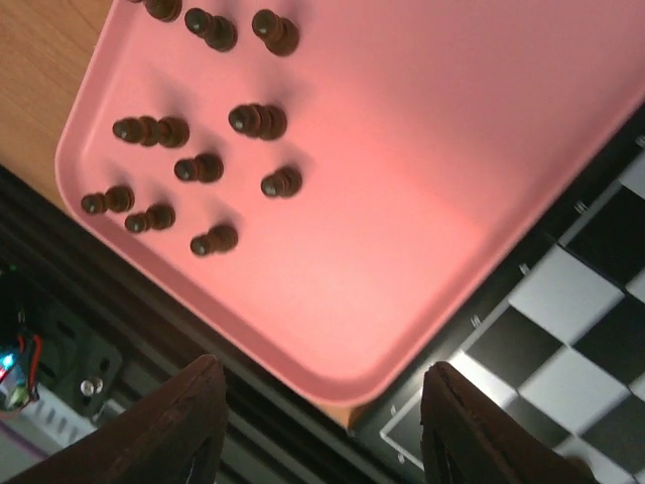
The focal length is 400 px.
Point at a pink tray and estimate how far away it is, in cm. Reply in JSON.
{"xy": [444, 116], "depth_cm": 17.7}
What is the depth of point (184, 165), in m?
0.186
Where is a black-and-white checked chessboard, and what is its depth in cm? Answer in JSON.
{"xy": [556, 355], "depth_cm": 17.4}
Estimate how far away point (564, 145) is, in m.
0.166
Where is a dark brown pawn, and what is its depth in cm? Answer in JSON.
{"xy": [220, 239], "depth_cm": 20.4}
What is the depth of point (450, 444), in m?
0.074
